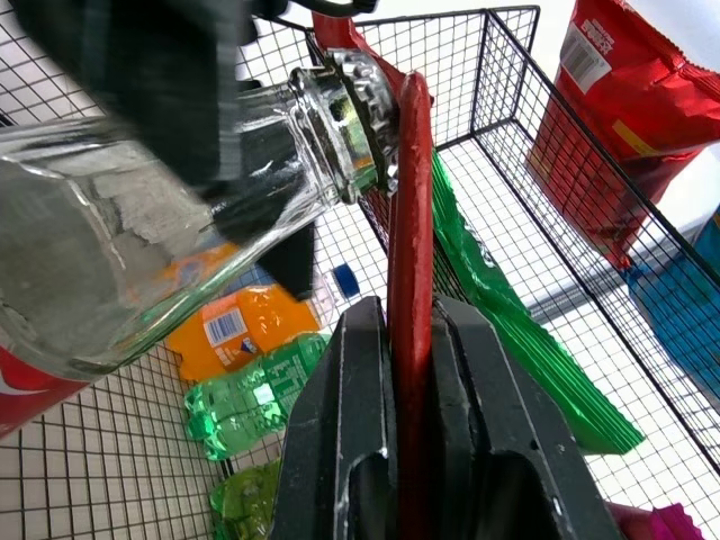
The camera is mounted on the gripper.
Input: What's the camera's distance to the red bottle opener at [410, 203], in millimeters? Roughly is fine. Just the number.
Output: 75
Input: depth of pixel [452, 300]
Answer in millimeters. Roughly is fine. Just the number.
Output: 84
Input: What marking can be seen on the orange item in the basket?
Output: A barcode
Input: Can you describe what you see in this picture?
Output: A clear bottle is tilted against a long red tool between dark gripper jaws, with colorful plastic bottles and shiny snack bags in black wire baskets behind.
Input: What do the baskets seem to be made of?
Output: They seem to be made of black metal wire.
